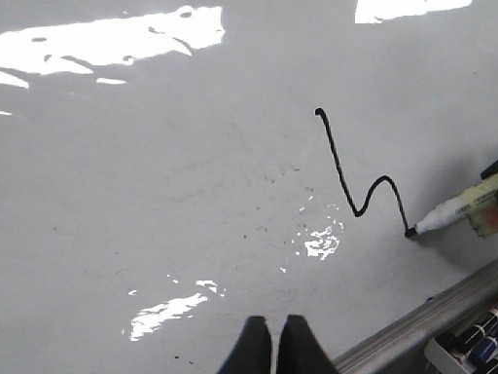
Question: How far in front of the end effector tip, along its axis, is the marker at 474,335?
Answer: 326 millimetres

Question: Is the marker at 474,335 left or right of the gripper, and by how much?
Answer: Right 210 millimetres

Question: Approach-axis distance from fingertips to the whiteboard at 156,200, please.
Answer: 127 millimetres

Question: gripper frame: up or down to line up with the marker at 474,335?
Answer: Down

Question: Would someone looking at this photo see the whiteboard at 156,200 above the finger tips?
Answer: Yes

